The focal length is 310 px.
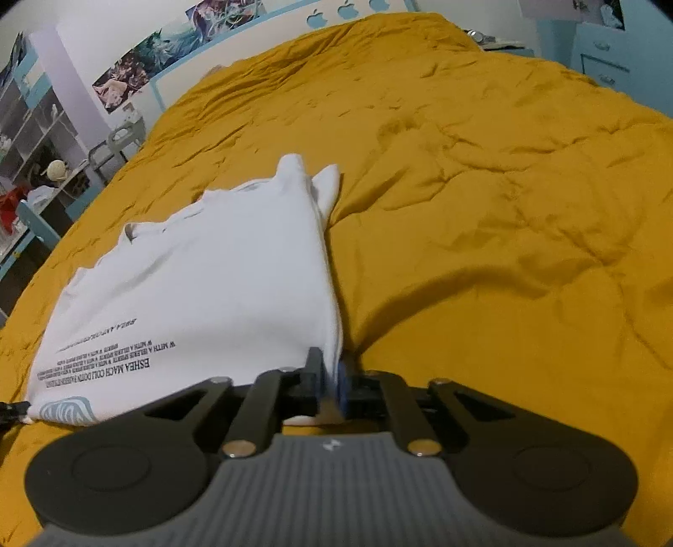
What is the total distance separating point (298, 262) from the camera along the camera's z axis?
0.178 meters

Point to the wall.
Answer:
(90, 48)

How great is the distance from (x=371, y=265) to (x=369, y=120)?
31.2cm

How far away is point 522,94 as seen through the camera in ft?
1.059

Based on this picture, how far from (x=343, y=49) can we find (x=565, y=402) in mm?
1451

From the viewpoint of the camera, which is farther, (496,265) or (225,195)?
(225,195)

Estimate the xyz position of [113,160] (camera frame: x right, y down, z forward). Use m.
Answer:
(-1.360, -0.757, 1.491)

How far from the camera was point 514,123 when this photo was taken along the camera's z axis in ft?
0.880

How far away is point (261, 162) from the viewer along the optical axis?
453mm

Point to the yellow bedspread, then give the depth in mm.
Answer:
[505, 211], 178 mm

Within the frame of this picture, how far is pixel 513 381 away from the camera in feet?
0.375

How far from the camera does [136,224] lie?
438 millimetres

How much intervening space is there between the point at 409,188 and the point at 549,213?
0.365 ft

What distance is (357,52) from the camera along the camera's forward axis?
41.63 inches

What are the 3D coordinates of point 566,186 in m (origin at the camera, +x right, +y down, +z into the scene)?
(0.166, -0.069, 0.173)

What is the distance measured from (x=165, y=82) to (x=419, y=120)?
1.899 meters

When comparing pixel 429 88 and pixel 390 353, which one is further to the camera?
pixel 429 88

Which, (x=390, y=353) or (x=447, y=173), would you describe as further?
(x=447, y=173)

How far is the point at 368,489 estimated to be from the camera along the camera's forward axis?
0.047m
